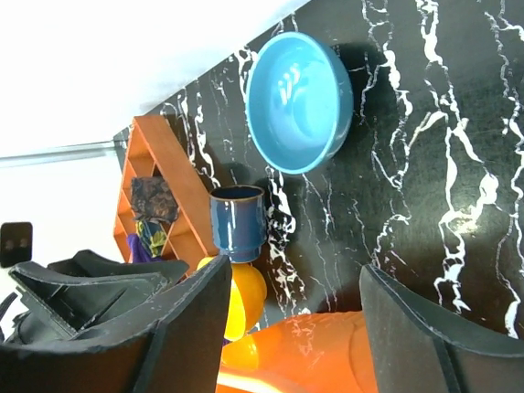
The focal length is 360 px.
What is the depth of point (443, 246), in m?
0.284
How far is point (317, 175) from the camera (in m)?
0.364
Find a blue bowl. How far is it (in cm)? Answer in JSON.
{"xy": [299, 97], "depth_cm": 33.9}
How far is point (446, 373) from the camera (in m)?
0.064
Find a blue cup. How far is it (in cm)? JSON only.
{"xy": [239, 214], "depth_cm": 39.4}
